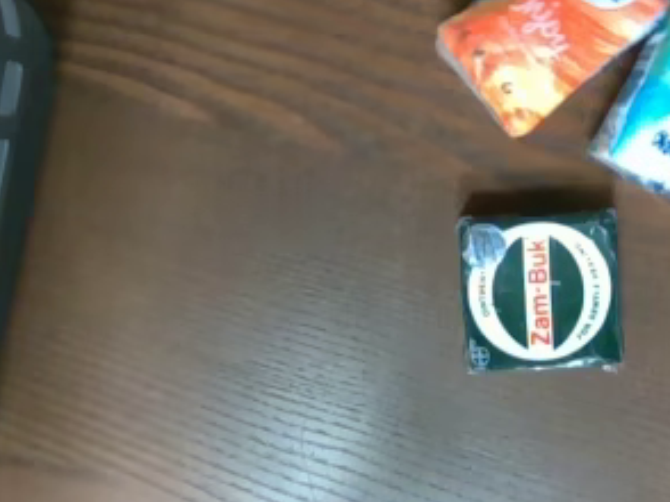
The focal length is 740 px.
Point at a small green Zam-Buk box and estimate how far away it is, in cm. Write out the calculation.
Position in the image: (541, 263)
Endpoints: (463, 296), (616, 289)
Size in the image = sqrt((616 - 463)**2 + (296 - 289)**2) = 153 px
Real size ~ 5.9 cm
Distance from the camera = focal length * real size / size in the image = 740 * 5.9 / 153 = 28.5 cm
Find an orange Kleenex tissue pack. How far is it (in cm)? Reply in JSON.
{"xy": [577, 3], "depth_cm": 27.0}
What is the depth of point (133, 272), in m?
0.350
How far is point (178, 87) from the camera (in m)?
0.334
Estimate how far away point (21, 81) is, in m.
0.300
